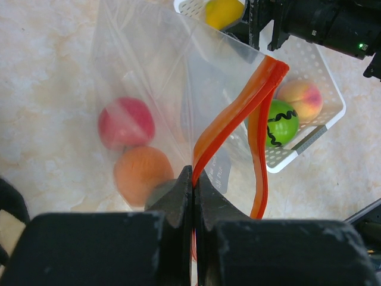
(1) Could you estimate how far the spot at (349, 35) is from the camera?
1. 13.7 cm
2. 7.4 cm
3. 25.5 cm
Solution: 3.
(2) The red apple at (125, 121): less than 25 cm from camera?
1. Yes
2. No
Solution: 2.
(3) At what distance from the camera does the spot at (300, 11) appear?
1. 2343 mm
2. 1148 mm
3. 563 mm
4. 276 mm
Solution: 4.
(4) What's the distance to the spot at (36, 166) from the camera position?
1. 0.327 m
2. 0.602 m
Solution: 1.
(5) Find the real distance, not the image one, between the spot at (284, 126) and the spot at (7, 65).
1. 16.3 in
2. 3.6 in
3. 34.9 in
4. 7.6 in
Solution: 1.
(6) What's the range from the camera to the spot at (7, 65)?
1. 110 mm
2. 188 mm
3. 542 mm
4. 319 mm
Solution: 4.
